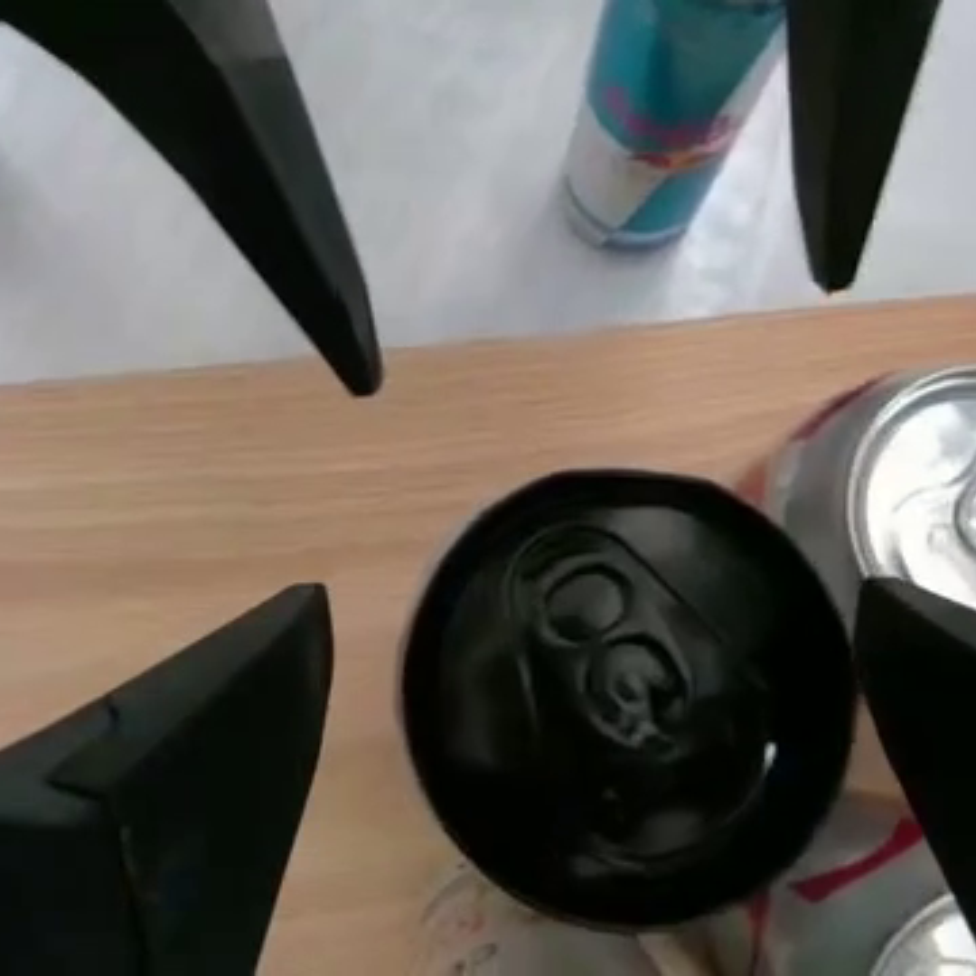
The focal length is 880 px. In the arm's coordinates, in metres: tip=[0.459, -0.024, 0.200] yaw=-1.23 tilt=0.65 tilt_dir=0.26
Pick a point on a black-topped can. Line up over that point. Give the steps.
Black-topped can: at (624, 692)
Going straight down, the gripper lands at: (592, 636)
Offset right in the picture ≈ 0.003 m
Offset up in the picture ≈ -0.007 m
Picture right, in the arm's axes = (cos(yaw), sin(yaw)) = (cos(-1.23), sin(-1.23)) = (0.334, -0.942)
Picture up, in the arm's axes = (-sin(yaw), cos(yaw)) = (0.942, 0.334)
Move = offset right × picture right + offset up × picture up = 0.003 × (0.334, -0.942) + (-0.007) × (0.942, 0.334) = (-0.006, -0.005) m
Target = tip + move = (0.459, -0.024) + (-0.006, -0.005) = (0.453, -0.029) m
Distance to move = √((-0.006)² + (-0.005)²) = 0.008 m
Lined up before the move (within 0.02 m)? 0.008 < 0.02, so yes
